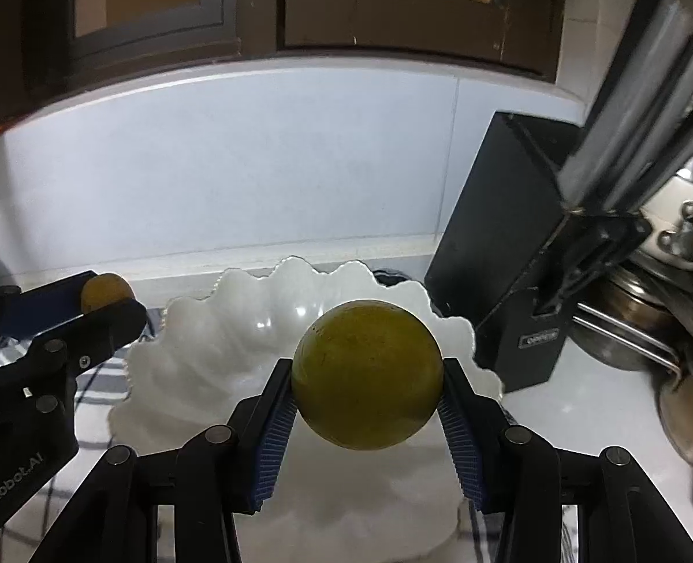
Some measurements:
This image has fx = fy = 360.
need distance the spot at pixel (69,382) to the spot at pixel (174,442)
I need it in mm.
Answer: Looks like 185 mm.
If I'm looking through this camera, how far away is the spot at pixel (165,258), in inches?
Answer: 14.8 in or so.
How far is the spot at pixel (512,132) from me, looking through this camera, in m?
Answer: Roughly 0.211 m.
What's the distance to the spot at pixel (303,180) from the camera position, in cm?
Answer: Somewhere near 35.2 cm.
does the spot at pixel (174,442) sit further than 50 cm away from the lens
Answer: no
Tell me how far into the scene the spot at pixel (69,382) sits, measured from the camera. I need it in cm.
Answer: Maybe 8.2 cm.
